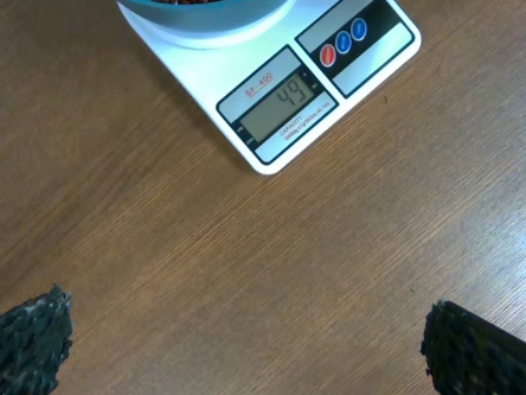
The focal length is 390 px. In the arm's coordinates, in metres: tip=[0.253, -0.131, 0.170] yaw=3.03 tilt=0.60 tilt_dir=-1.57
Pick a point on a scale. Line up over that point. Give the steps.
Scale: at (275, 75)
Spot straight below the gripper: (271, 264)
Gap right in the image ≈ 0.003 m
Gap up in the image ≈ 0.131 m
Image right, in the arm's axes = (cos(yaw), sin(yaw)) = (cos(3.03), sin(3.03)) = (-0.994, 0.111)
Image up, in the arm's axes = (-sin(yaw), cos(yaw)) = (-0.111, -0.994)
Move = gap right * image right + gap up * image up = 0.003 * (-0.994, 0.111) + 0.131 * (-0.111, -0.994) = (-0.018, -0.130) m
New position = tip + move = (0.253, -0.131) + (-0.018, -0.130) = (0.235, -0.261) m
Length of the move = sqrt((-0.018)^2 + (-0.130)^2) = 0.131 m
Lined up already (within 0.02 m)? 0.131 >= 0.02, so no
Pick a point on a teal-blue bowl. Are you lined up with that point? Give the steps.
Teal-blue bowl: at (223, 16)
Spot straight below the gripper: (271, 264)
Gap right in the image ≈ -0.024 m
Gap up in the image ≈ 0.138 m
Image right, in the arm's axes = (cos(yaw), sin(yaw)) = (cos(3.03), sin(3.03)) = (-0.994, 0.111)
Image up, in the arm's axes = (-sin(yaw), cos(yaw)) = (-0.111, -0.994)
Move = gap right * image right + gap up * image up = -0.024 * (-0.994, 0.111) + 0.138 * (-0.111, -0.994) = (0.009, -0.140) m
New position = tip + move = (0.253, -0.131) + (0.009, -0.140) = (0.262, -0.271) m
Length of the move = sqrt(0.009^2 + (-0.140)^2) = 0.140 m
Lined up (within 0.02 m)? 0.140 >= 0.02, so no
